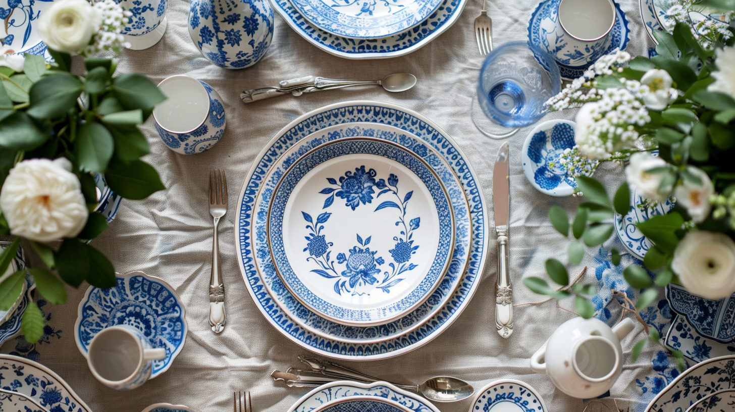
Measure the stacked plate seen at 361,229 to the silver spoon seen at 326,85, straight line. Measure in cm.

The distance is about 17.0 cm.

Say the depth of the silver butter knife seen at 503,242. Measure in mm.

It's roughly 615 mm from the lens.

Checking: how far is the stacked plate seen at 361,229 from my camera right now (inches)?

I'd say 24.5 in.

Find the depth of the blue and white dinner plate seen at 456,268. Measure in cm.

That's 59.1 cm.

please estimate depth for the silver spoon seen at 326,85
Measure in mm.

The camera is 639 mm from the silver spoon seen at 326,85.

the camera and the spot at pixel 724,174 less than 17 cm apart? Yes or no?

no

